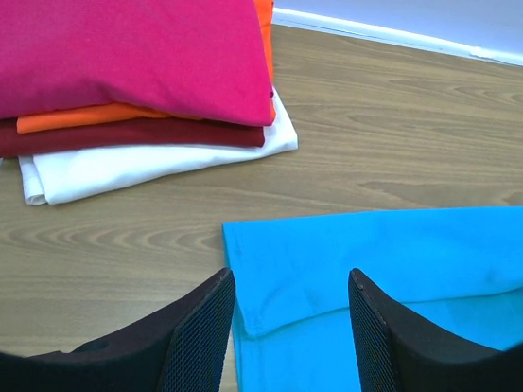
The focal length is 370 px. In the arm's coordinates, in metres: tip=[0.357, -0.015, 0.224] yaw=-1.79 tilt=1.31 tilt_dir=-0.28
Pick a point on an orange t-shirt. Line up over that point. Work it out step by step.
Orange t-shirt: pixel (112, 112)
Where the gripper would land: (252, 344)
Error right in the image: about -0.137 m
Error up in the image: about 0.181 m
Image right, in the arm's axes = (cos(yaw), sin(yaw)) = (cos(-1.79), sin(-1.79)) = (-0.217, -0.976)
Image up, in the arm's axes = (-sin(yaw), cos(yaw)) = (0.976, -0.217)
Move = error right * image right + error up * image up = -0.137 * (-0.217, -0.976) + 0.181 * (0.976, -0.217) = (0.206, 0.094) m
New position = tip + move = (0.357, -0.015) + (0.206, 0.094) = (0.563, 0.079) m
Length of the move = sqrt(0.206^2 + 0.094^2) = 0.226 m
Lined up before moving (within 0.02 m)? 0.226 >= 0.02, so no
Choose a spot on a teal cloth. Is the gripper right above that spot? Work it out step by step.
Teal cloth: pixel (501, 276)
Where the gripper would land: (252, 344)
Error right in the image: about 0.267 m
Error up in the image: about 0.076 m
Image right, in the arm's axes = (cos(yaw), sin(yaw)) = (cos(-1.79), sin(-1.79)) = (-0.217, -0.976)
Image up, in the arm's axes = (-sin(yaw), cos(yaw)) = (0.976, -0.217)
Move = error right * image right + error up * image up = 0.267 * (-0.217, -0.976) + 0.076 * (0.976, -0.217) = (0.016, -0.277) m
New position = tip + move = (0.357, -0.015) + (0.016, -0.277) = (0.373, -0.292) m
Length of the move = sqrt(0.016^2 + (-0.277)^2) = 0.277 m
Lined up (within 0.02 m)? 0.277 >= 0.02, so no
